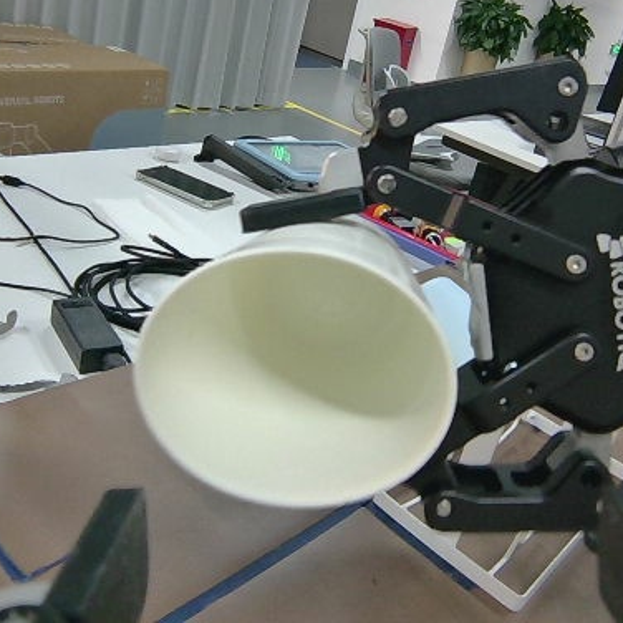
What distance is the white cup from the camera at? Somewhere near 0.237 metres.
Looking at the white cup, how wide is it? Around 0.079 metres across.
